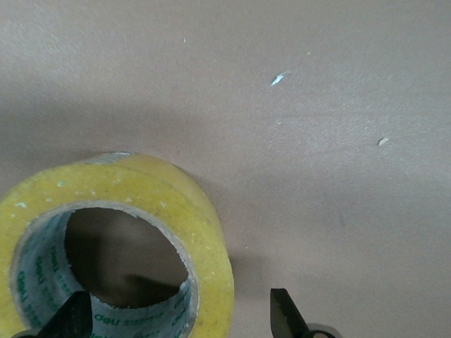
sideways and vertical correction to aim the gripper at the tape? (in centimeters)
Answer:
6.6 centimeters to the left, then 2.3 centimeters up
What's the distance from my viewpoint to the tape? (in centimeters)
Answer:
13.0 centimeters
